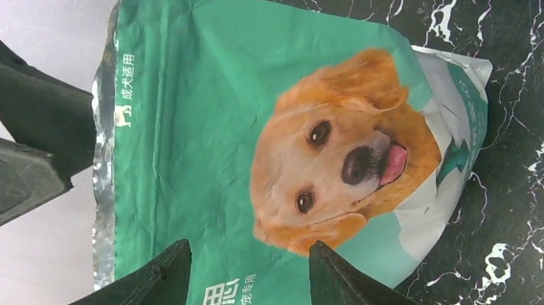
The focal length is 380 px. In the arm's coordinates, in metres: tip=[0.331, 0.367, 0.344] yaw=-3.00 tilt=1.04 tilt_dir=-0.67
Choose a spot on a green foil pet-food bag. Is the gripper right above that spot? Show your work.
Green foil pet-food bag: pixel (265, 128)
Spot straight below the gripper: (422, 202)
Gap right in the image ~ -0.020 m
Gap up in the image ~ 0.047 m
Image right, in the arm's axes = (cos(yaw), sin(yaw)) = (cos(-3.00), sin(-3.00)) = (-0.990, -0.141)
Image up, in the arm's axes = (-sin(yaw), cos(yaw)) = (0.141, -0.990)
Move = gap right * image right + gap up * image up = -0.020 * (-0.990, -0.141) + 0.047 * (0.141, -0.990) = (0.026, -0.044) m
Goal = tip + move = (0.331, 0.367) + (0.026, -0.044) = (0.357, 0.323) m
Distance to move = sqrt(0.026**2 + (-0.044)**2) = 0.051 m
Lined up (within 0.02 m)? 0.051 >= 0.02, so no
